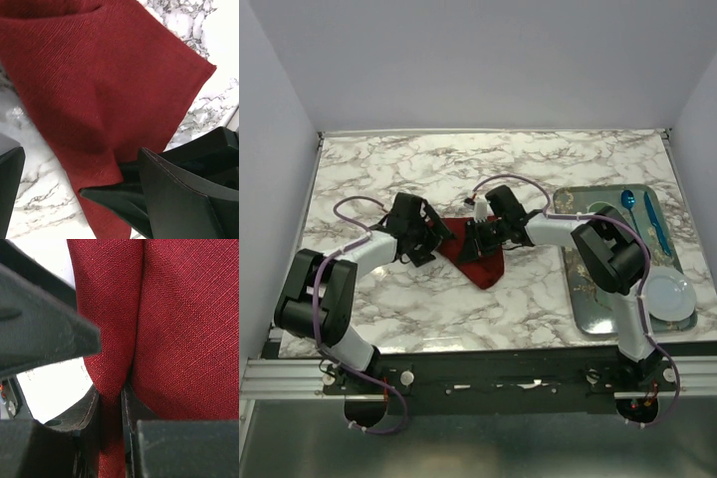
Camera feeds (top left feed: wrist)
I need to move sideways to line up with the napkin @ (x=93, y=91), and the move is nine millimetres right.
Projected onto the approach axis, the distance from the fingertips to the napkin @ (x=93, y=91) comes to thirty-five millimetres.
